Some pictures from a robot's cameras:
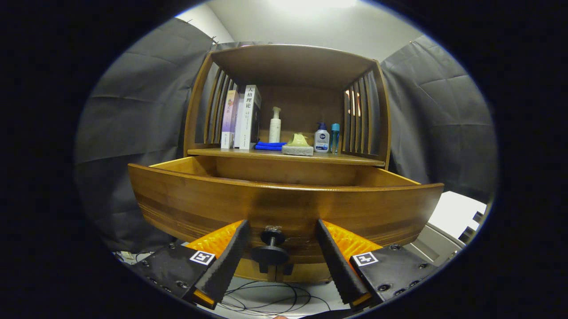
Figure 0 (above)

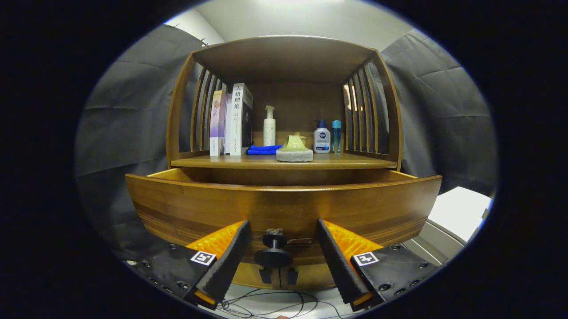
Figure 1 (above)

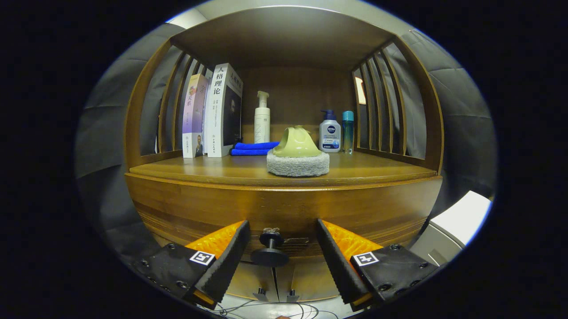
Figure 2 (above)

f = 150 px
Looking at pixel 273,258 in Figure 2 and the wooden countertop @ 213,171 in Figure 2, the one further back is the wooden countertop @ 213,171 in Figure 2.
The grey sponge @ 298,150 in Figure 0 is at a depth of 33.1 centimeters.
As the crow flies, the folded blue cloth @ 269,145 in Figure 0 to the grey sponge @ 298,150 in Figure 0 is 19.6 centimeters.
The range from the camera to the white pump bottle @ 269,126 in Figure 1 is 49.4 centimeters.
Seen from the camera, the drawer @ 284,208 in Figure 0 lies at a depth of 14.0 centimeters.
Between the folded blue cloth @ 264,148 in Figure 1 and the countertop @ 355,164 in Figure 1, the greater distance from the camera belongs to the folded blue cloth.
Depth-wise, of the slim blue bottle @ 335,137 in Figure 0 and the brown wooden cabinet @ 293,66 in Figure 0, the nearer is the brown wooden cabinet.
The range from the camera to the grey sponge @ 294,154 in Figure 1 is 27.5 centimeters.
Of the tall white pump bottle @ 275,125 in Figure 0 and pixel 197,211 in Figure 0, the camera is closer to pixel 197,211 in Figure 0.
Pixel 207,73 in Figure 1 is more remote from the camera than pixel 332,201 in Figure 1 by 23.6 centimeters.
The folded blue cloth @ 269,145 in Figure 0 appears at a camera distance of 50.3 centimeters.
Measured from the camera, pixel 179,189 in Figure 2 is 13.3 centimeters away.
